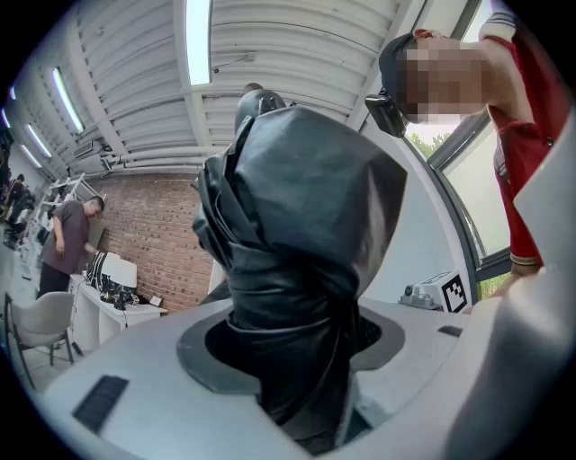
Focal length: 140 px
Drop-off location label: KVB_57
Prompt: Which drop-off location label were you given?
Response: The drop-off location label is KVB_57.

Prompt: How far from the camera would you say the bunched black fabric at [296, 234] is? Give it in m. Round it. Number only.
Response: 0.07

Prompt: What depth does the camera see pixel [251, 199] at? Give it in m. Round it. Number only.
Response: 0.07

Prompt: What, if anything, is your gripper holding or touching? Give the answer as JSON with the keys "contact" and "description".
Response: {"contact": "unclear", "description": "a large dark mass fills the centre of the view, but no gripper fingers can be clearly seen closing on it"}

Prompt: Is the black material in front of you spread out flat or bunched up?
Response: The black material is bunched up.

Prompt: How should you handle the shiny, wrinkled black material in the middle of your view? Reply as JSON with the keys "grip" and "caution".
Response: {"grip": "gentle but firm, taking hold of a gathered fold", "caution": "move slowly so the material does not snag or tear"}

